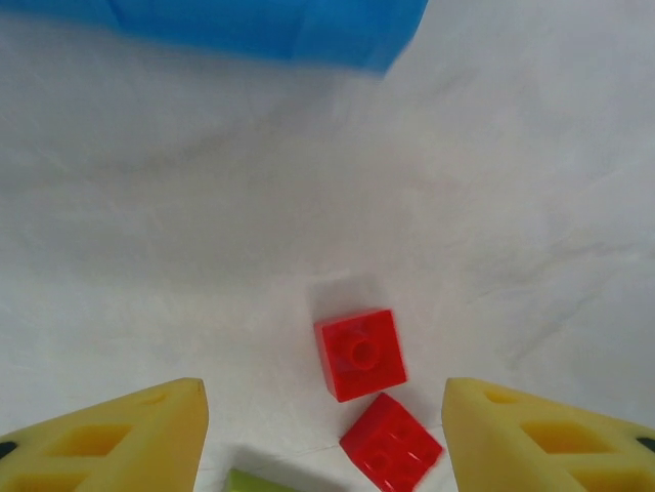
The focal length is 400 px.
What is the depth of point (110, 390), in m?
0.165
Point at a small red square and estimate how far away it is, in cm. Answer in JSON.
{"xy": [360, 354], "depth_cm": 16.8}
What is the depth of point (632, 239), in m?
0.234
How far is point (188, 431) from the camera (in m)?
0.082
